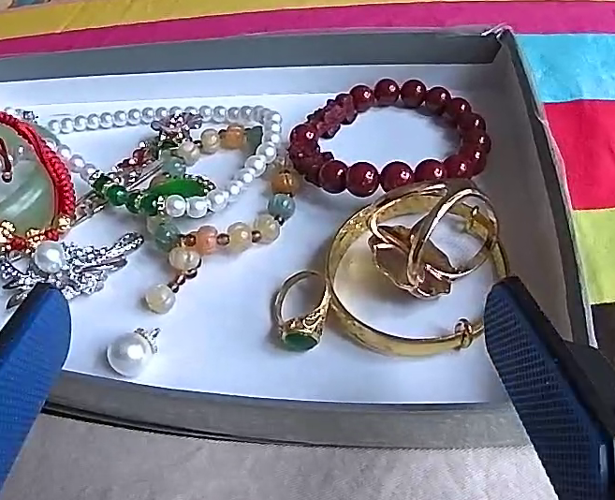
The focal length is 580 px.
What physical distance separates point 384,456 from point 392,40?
17.3 cm

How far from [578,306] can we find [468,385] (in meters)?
0.038

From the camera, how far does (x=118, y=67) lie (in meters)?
0.267

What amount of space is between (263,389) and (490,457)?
6.7 cm

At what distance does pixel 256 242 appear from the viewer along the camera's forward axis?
0.655ft

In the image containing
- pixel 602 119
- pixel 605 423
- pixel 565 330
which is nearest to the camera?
pixel 605 423

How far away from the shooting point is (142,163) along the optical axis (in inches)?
8.90

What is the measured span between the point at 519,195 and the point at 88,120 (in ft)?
0.654

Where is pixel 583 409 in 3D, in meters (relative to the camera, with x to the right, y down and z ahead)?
(0.040, 0.025, 0.076)

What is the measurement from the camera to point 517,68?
0.214 m

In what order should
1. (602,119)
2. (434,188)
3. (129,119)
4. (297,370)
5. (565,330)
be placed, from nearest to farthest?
(565,330), (297,370), (434,188), (602,119), (129,119)

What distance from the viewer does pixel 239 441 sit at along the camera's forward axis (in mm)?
158

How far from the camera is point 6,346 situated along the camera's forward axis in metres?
0.085

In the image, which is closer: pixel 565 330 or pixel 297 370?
pixel 565 330

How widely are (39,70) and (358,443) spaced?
0.812 feet

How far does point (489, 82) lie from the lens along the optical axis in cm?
23.7

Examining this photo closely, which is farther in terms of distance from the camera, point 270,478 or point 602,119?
point 602,119

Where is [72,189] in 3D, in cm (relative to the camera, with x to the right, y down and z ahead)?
(-9.3, -2.2, 21.6)

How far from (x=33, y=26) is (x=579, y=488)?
433 mm

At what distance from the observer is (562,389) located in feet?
0.268

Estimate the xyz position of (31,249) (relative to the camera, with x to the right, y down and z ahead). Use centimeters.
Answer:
(-10.5, 0.3, 20.3)

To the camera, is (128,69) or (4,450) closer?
(4,450)

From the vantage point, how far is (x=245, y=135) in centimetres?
23.6
